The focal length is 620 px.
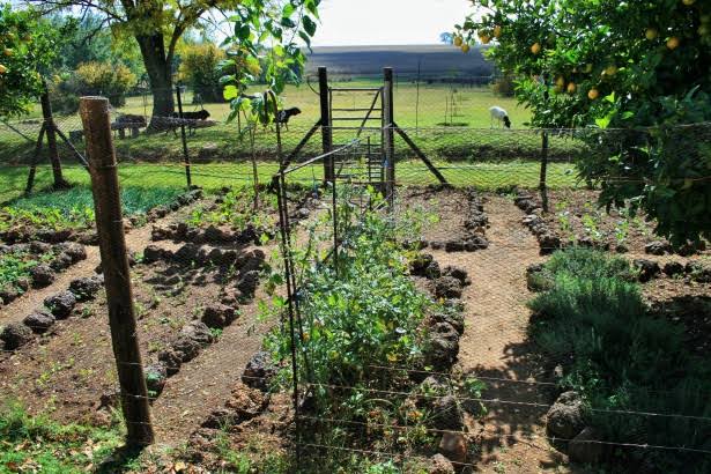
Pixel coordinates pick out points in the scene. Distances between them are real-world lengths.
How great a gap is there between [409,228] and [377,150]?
583cm

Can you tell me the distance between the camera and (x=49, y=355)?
5809 mm

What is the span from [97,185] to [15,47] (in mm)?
9003

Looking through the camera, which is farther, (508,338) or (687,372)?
(508,338)

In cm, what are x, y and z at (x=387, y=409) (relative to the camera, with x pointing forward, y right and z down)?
(450, 24, 126)

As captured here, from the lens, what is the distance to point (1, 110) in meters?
12.1

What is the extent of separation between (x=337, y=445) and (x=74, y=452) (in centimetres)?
187

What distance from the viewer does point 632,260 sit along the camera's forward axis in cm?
723

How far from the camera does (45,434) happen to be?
4590mm

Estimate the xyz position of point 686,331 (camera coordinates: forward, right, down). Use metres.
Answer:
(5.50, 2.95, 0.84)

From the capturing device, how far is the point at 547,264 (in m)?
7.09

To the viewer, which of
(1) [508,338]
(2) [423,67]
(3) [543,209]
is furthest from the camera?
(2) [423,67]

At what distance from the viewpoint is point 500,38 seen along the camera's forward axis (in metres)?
6.25

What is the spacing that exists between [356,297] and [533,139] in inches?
449

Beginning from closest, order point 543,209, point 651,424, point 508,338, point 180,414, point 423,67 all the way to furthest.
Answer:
point 651,424, point 180,414, point 508,338, point 543,209, point 423,67

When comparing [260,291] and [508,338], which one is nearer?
[508,338]

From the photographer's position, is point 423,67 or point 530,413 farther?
point 423,67

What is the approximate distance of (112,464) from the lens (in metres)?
4.15

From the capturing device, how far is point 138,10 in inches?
770

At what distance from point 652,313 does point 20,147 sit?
19.1 meters

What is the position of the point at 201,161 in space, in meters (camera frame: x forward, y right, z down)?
(15.66, -3.91, -1.93)

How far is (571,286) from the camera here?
20.0ft

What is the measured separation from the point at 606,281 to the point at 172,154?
40.4 feet
